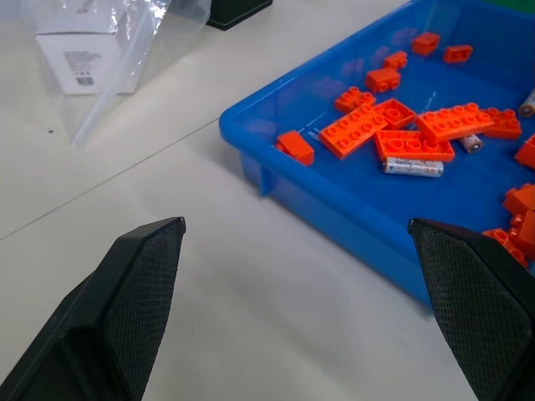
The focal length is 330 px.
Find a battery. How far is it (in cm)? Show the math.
Location: (412, 166)
Opposite edges: (383, 165), (443, 170)
Span in the image = sqrt((443 - 383)^2 + (170 - 165)^2) = 60 px
Real span: about 4.7 cm
Distance = focal length * real span / span in the image = 330 * 4.7 / 60 = 25.9 cm
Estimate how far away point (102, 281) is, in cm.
6.3
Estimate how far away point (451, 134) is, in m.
0.266
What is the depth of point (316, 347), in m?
0.185
